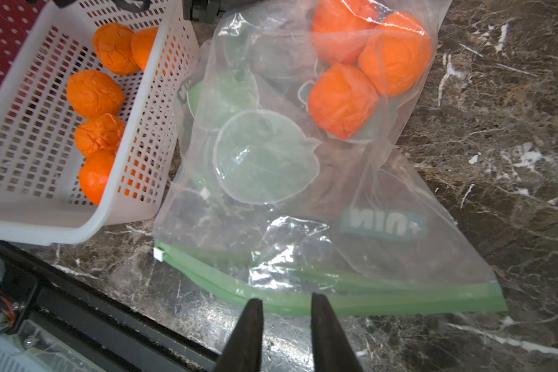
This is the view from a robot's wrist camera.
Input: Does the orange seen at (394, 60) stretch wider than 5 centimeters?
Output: yes
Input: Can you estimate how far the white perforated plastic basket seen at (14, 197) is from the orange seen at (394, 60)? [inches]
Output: 19.9 inches
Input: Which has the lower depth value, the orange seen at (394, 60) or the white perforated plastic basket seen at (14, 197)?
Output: the orange
